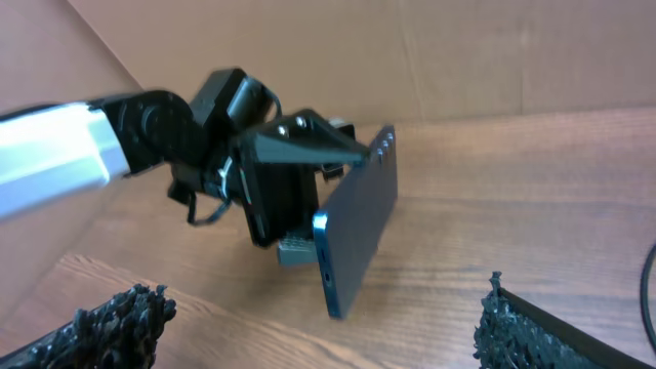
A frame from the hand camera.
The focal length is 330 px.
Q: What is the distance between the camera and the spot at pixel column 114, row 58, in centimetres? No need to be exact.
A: 83 centimetres
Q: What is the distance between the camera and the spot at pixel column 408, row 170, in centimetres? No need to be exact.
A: 50 centimetres
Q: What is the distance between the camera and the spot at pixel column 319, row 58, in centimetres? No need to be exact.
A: 55 centimetres
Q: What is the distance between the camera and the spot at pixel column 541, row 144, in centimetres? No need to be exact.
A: 43 centimetres
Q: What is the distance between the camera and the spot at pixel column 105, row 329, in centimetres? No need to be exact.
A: 7 centimetres
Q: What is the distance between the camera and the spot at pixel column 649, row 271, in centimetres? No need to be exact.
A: 30 centimetres
